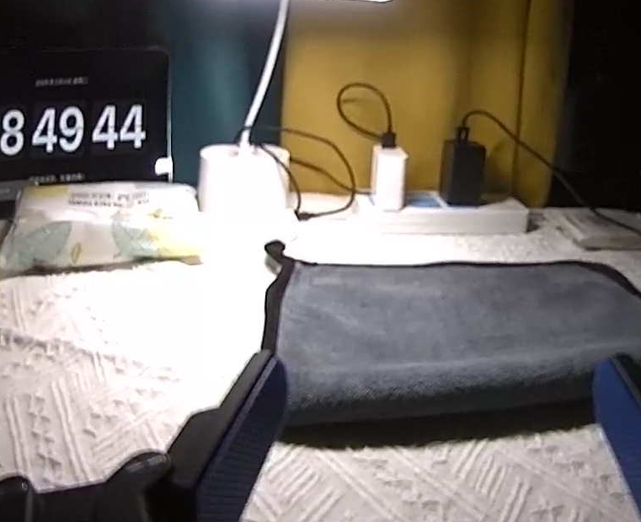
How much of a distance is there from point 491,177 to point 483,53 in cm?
14.8

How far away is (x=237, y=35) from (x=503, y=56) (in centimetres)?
28.9

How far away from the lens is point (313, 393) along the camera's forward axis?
25.9cm

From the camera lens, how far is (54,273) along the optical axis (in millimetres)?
394

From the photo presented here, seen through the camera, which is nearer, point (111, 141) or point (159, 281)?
point (159, 281)

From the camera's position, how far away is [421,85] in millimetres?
529

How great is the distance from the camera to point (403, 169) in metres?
0.50

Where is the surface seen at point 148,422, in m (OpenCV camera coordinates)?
(-0.095, 0.085, 0.257)

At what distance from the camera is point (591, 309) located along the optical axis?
0.35 meters

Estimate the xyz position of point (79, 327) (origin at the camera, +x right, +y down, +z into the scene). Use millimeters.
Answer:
(-170, 47, 331)

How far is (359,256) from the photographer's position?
0.46 metres

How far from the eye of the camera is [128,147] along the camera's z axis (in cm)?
50.1

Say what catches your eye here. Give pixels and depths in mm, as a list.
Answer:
- table (18, 427): 238 mm

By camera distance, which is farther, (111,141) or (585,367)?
(111,141)

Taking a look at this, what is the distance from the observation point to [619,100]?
21.53 inches

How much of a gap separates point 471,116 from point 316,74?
0.589 ft

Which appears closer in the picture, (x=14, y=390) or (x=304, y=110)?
(x=14, y=390)

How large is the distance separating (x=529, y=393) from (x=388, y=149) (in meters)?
0.31
